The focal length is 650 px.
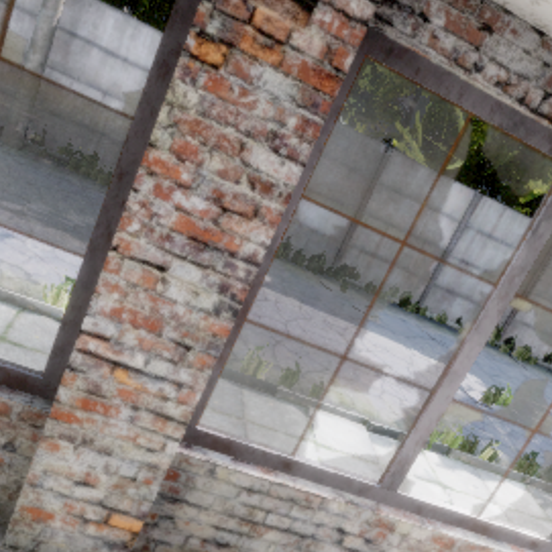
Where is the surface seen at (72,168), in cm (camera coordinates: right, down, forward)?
(-482, -245, 1642)

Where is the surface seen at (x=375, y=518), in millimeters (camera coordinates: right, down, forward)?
(580, 1407, 3576)

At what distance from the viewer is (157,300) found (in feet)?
9.39

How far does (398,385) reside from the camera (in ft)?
39.4

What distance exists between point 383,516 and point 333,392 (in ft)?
22.2

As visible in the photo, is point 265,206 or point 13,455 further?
point 13,455

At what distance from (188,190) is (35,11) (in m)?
15.4

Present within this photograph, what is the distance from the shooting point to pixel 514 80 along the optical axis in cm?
293

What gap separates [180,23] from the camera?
9.37 feet

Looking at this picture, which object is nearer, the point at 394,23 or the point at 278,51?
the point at 278,51

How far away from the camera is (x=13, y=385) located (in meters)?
3.25

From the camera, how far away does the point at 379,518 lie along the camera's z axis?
11.7 feet

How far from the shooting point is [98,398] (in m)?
2.97

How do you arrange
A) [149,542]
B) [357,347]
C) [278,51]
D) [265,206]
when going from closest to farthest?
[278,51] → [265,206] → [149,542] → [357,347]

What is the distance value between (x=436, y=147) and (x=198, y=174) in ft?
60.9

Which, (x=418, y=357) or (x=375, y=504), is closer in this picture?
(x=375, y=504)

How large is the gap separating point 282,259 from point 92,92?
611 centimetres

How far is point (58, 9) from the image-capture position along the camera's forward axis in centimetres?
1525

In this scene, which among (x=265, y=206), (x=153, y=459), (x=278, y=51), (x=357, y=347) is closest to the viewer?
(x=278, y=51)

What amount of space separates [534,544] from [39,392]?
3.12 meters

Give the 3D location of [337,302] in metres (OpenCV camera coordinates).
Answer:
(1.53, 0.74, 15.87)

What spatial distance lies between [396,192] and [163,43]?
15.9 m

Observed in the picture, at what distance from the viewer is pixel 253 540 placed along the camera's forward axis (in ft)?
11.6
